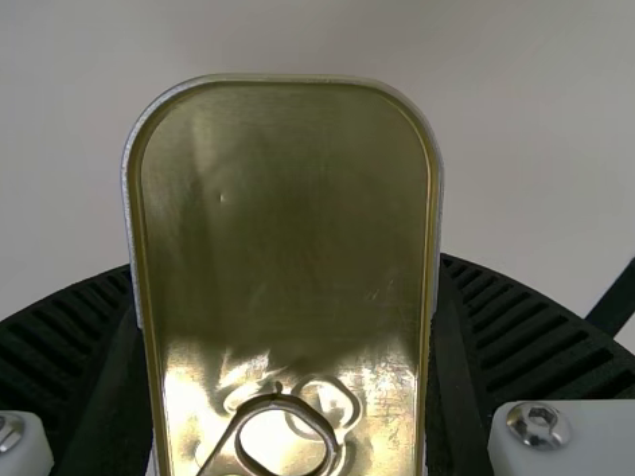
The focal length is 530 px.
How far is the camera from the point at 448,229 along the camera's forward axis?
23.8 cm

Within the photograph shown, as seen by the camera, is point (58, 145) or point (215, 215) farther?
point (58, 145)

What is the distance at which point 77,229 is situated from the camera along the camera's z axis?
0.22 m

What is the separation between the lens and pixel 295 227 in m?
0.10

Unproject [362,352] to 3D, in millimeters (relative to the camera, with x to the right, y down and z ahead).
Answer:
(8, 21, 99)

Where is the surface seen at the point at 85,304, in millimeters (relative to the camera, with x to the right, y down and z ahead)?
(-42, 12, 98)

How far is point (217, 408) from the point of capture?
99mm

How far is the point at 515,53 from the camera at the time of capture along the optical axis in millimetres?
235

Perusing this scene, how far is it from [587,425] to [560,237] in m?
0.20

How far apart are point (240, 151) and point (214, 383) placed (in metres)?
0.04

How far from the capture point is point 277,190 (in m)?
0.09

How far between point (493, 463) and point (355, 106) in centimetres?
6.0

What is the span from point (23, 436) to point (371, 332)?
0.06 metres

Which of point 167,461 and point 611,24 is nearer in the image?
point 167,461

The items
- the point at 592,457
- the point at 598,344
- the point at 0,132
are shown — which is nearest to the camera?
the point at 592,457

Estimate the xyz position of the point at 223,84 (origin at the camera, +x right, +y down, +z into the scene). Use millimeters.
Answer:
(-16, -26, 90)

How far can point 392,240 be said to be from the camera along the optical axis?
9.6cm

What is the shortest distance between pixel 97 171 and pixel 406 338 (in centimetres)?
17.2

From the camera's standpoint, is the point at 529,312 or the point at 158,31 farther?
the point at 158,31

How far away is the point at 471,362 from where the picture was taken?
82 mm

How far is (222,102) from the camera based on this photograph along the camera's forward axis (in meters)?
0.09

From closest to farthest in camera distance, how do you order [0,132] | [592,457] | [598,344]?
[592,457], [598,344], [0,132]

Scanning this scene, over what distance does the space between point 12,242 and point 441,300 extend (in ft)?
0.64
